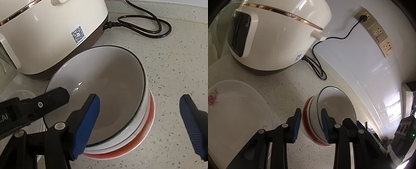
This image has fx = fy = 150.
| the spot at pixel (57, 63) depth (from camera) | 28 centimeters |
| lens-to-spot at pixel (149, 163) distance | 16 centimeters |
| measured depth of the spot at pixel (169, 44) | 27 centimeters |
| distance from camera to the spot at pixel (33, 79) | 34 centimeters |
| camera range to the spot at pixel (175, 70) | 23 centimeters |
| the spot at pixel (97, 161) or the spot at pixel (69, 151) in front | the spot at pixel (69, 151) |
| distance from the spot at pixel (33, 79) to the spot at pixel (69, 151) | 31 centimeters |
